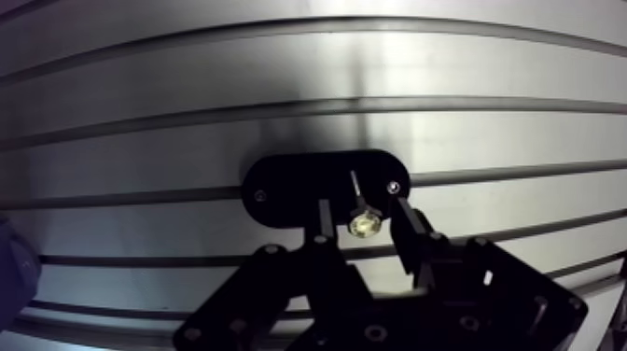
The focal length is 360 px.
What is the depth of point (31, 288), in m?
0.240
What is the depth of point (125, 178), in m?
0.221
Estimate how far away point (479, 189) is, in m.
0.228
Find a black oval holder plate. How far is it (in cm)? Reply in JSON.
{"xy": [290, 180], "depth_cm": 21.4}
